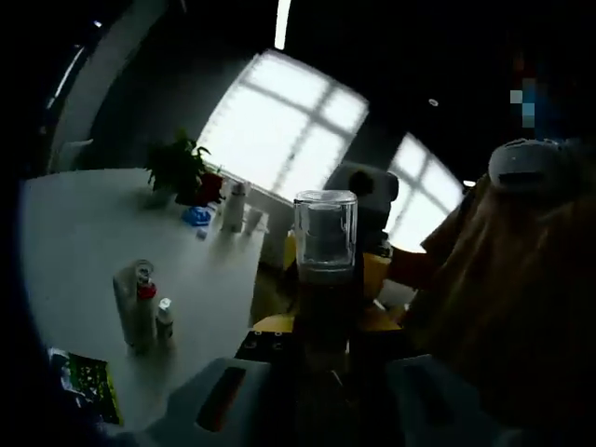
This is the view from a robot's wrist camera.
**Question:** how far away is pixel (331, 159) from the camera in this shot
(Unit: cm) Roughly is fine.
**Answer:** 235 cm.

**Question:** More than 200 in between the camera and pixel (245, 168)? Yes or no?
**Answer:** No.

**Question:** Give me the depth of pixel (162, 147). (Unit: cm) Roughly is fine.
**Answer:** 68 cm.

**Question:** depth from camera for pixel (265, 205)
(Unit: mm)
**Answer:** 2305 mm.

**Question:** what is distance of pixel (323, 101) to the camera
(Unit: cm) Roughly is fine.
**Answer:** 212 cm.

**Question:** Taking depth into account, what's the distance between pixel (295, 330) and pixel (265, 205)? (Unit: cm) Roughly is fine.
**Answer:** 232 cm.

